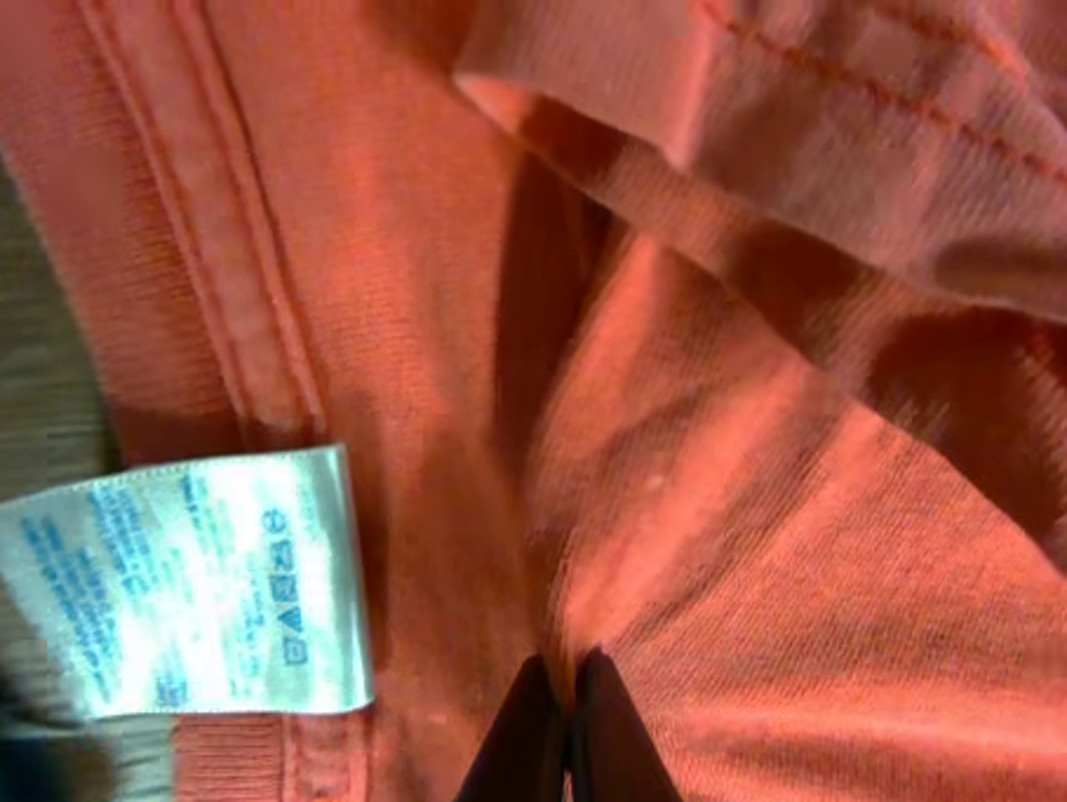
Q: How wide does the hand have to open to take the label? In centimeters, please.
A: 4.1 cm.
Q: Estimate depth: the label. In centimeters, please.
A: 8.4 cm.
